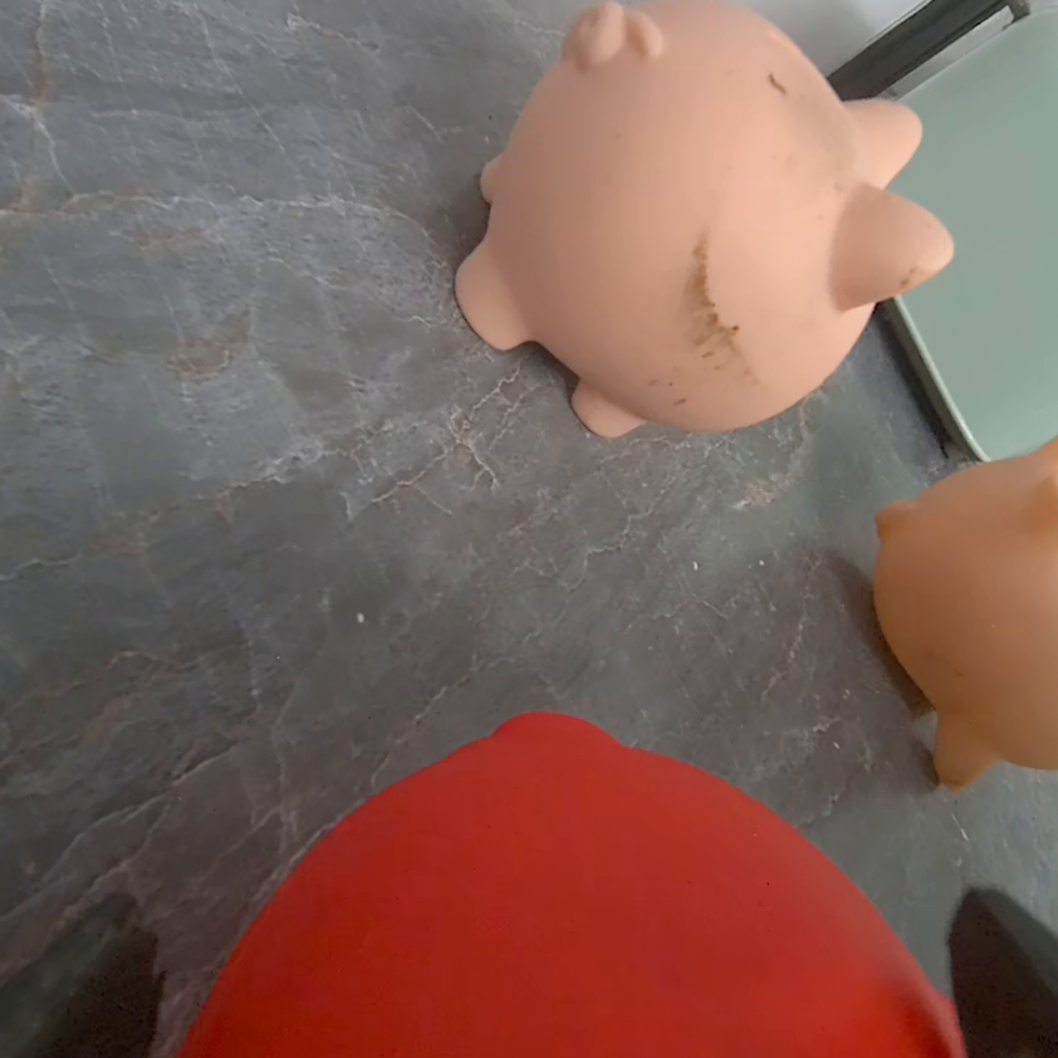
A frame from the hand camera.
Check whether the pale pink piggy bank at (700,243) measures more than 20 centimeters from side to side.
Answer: No.
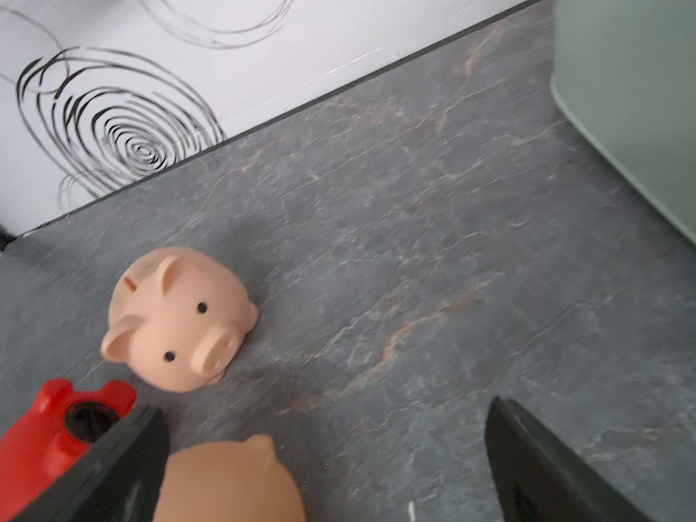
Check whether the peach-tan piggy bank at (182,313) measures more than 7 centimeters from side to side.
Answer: Yes.
